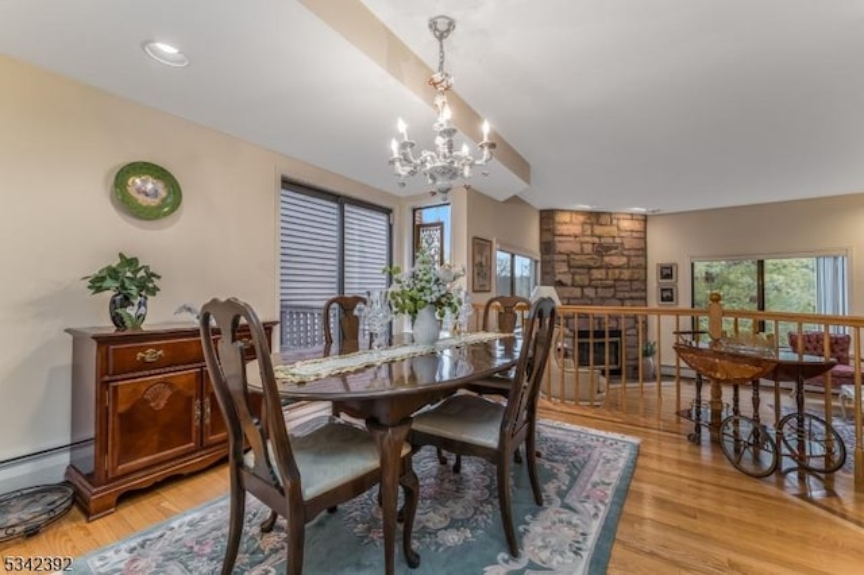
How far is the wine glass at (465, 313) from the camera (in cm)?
238.9
